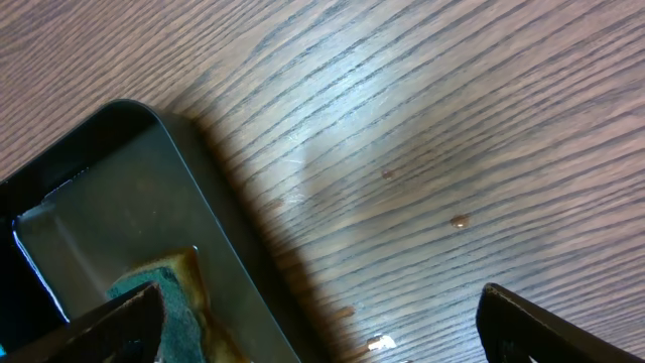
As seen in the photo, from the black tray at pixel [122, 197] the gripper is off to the right.
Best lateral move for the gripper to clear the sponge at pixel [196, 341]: right.
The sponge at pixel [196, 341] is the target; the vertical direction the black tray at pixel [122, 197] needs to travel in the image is down.
